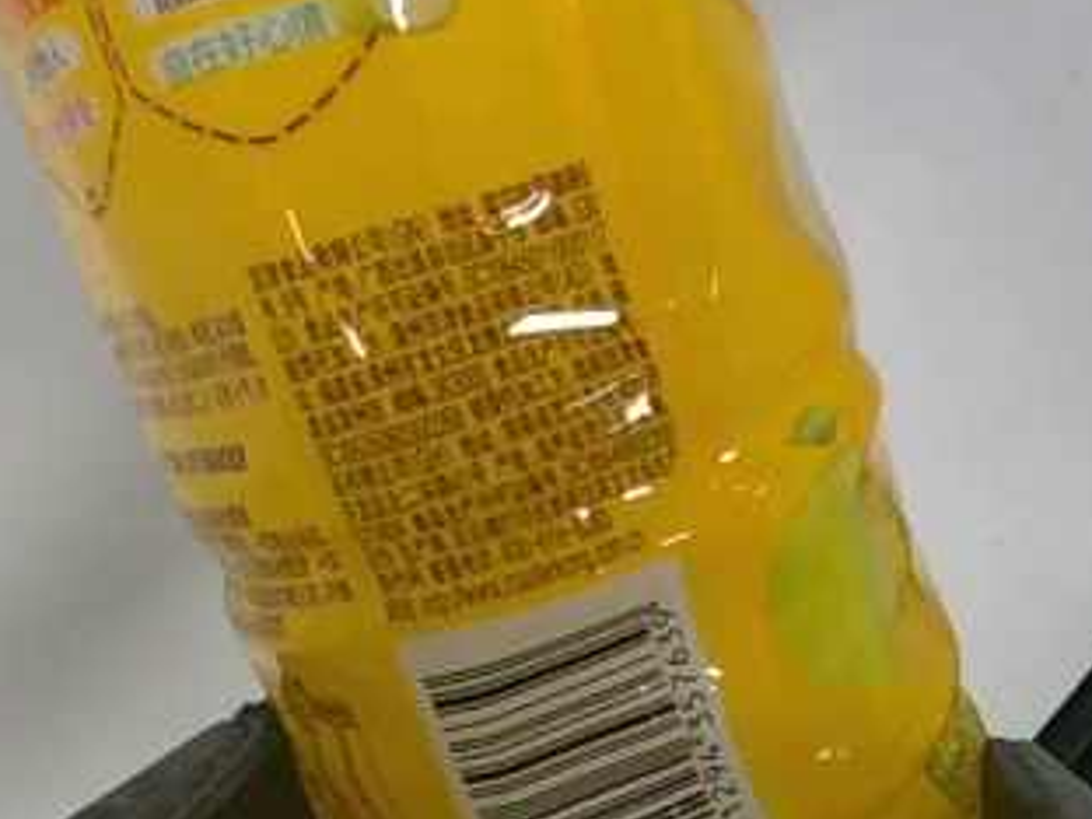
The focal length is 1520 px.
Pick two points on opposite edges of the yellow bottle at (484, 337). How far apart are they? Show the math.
True size ≈ 5.8 cm
Opposite edges: (154, 452), (829, 219)
Apparent size = √((829 − 154)² + (452 − 219)²) = 714 px
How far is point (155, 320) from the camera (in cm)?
11.4
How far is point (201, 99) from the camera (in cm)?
10.5
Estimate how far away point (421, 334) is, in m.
0.11
